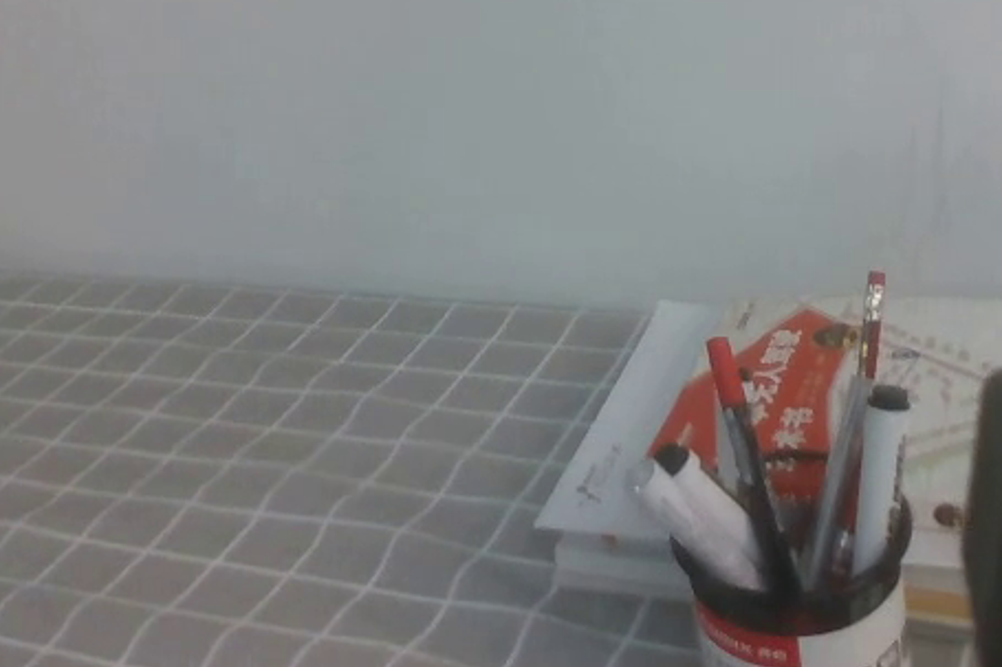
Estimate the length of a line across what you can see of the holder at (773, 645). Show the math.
True span ≈ 7.7 cm
Edges: (702, 659), (903, 621)
Span in pixels = √((903 - 702)² + (659 - 621)²) = 205 px
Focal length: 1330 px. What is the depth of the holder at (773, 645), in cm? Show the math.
Distance from the camera = focal length · true span / span in pixels = 1330 · 7.7 / 205 = 50.0 cm
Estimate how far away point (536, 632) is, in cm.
60.9
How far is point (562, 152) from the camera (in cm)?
83.2
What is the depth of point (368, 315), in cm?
92.7
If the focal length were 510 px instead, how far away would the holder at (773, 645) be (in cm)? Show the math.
Distance from the camera = focal length · true span / span in pixels = 510 · 7.7 / 205 = 19.2 cm
